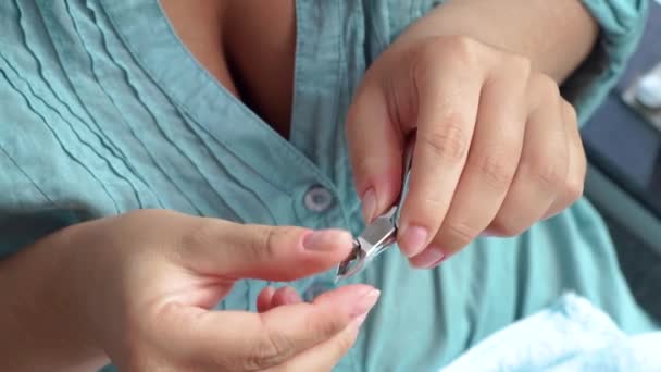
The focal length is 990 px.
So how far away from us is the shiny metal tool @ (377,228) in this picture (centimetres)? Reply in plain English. In camera coordinates, the shiny metal tool @ (377,228) has a depth of 32.5 centimetres.
